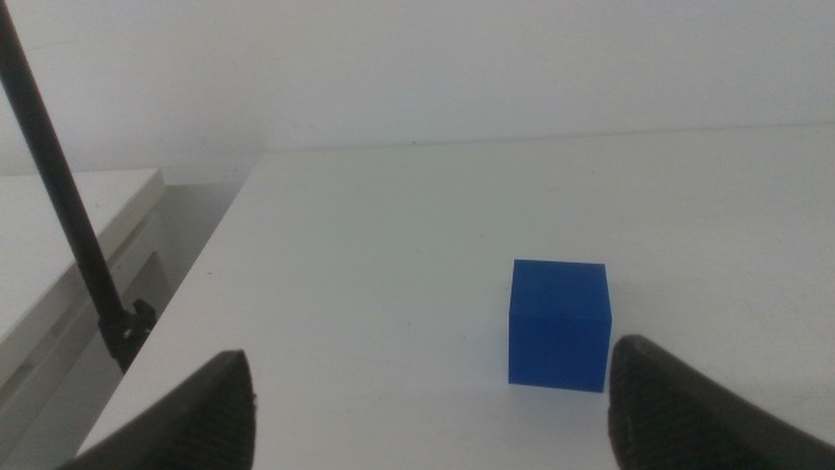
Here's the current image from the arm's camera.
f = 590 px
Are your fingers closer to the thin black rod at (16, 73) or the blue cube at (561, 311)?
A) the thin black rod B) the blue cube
B
